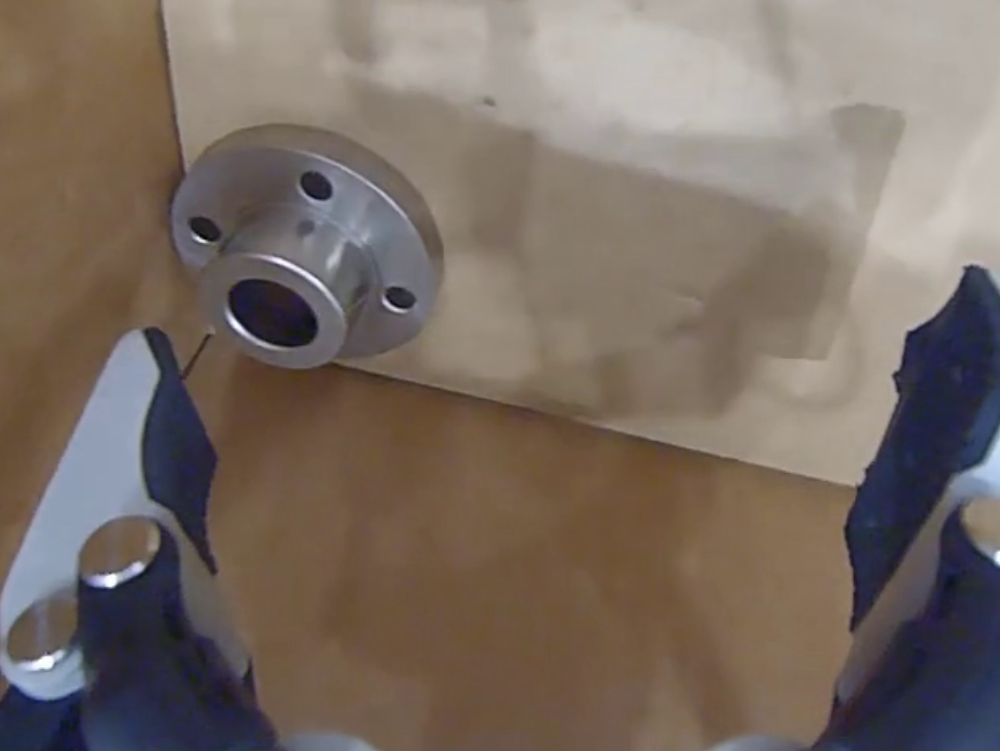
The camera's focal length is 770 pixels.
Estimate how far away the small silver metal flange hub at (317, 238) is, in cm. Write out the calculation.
True size ≈ 4.8 cm
Opposite edges: (200, 290), (419, 195)
Apparent size = sqrt((419 - 200)^2 + (290 - 195)^2) = 239 px
Depth = focal length * true size / apparent size = 770 * 4.8 / 239 = 15.5 cm
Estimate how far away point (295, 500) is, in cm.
16.7
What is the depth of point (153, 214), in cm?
15.6
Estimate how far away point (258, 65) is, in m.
0.141
